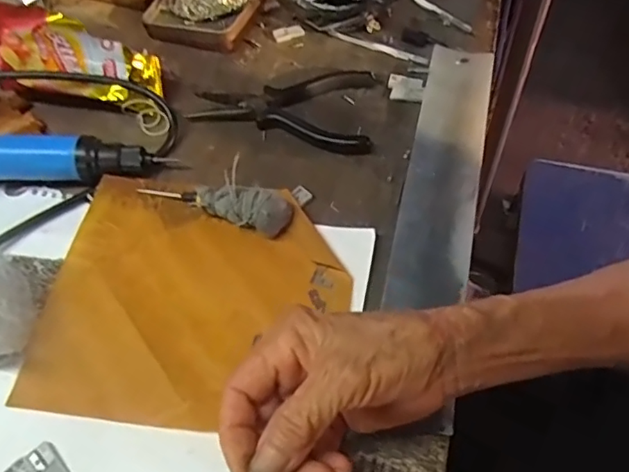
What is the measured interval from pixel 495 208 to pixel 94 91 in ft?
3.126

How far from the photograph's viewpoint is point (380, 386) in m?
0.236

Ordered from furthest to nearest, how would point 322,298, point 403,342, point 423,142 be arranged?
point 423,142 → point 322,298 → point 403,342

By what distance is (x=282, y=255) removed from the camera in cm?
38.7

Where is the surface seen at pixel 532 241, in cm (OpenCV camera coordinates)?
(39.6, 1.1, 101.7)

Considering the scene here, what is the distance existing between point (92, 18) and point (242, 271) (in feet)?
1.217

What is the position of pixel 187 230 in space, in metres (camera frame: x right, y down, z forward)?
(-0.092, -0.004, 0.403)

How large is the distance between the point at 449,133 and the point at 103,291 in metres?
0.279

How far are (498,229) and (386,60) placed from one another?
754 mm

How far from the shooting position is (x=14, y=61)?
45.4cm

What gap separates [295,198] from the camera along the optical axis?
0.403m

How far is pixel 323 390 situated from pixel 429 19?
0.426m

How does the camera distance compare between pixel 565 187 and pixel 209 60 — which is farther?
pixel 565 187

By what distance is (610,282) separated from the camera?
0.969ft

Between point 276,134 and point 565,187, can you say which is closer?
point 276,134

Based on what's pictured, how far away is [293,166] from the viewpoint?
43.5cm

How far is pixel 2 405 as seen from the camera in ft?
1.101

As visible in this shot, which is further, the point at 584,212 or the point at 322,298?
the point at 584,212

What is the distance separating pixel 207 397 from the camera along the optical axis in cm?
32.7

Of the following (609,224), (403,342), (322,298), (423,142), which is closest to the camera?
(403,342)

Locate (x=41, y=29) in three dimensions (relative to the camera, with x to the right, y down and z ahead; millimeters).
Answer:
(-213, -161, 435)

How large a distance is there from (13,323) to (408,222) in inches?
10.33

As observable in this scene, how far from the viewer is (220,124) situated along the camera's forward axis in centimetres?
46.8
